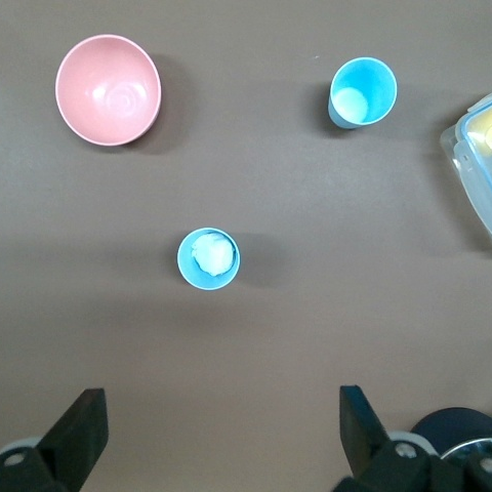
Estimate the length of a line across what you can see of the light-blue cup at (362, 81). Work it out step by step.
True span ≈ 8.6 cm
Edges: (362, 57), (362, 125)
Span in the image = 125 - 57 = 68 px
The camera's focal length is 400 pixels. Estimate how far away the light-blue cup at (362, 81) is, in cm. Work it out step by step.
Depth = focal length × true span / span in the image = 400 × 8.6 / 68 = 50.6 cm
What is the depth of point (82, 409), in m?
0.130
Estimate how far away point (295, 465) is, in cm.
59.9
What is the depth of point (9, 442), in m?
0.611
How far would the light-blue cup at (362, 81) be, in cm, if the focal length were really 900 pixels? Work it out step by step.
Depth = focal length × true span / span in the image = 900 × 8.6 / 68 = 113.8 cm
